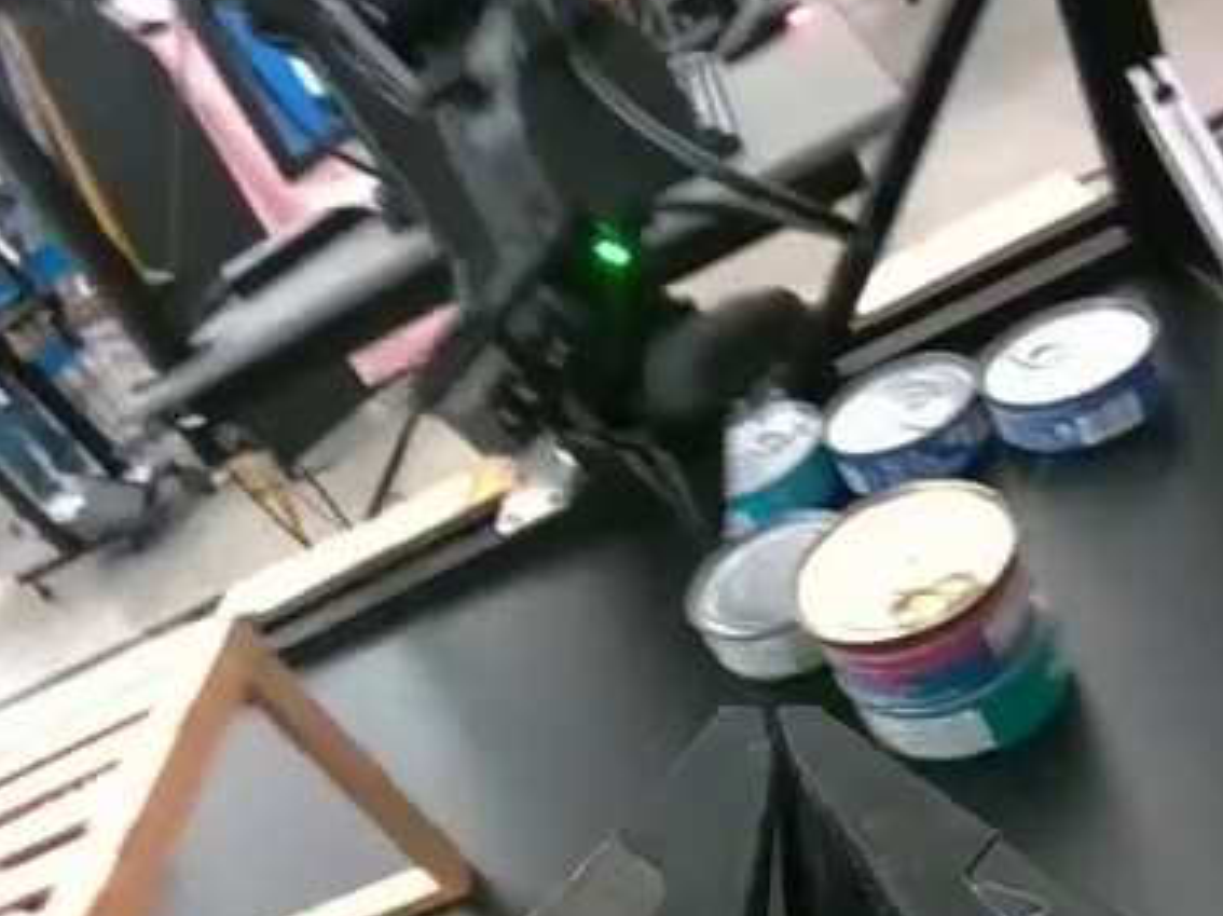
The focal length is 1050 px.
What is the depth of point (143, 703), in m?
0.376
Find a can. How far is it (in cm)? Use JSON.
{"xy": [907, 425], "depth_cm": 53.4}
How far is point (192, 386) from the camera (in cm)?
100.8
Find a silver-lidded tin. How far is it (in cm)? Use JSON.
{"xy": [742, 587], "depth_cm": 49.6}
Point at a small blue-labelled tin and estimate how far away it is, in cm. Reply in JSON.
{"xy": [778, 461], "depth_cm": 56.8}
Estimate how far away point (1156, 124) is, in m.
0.543
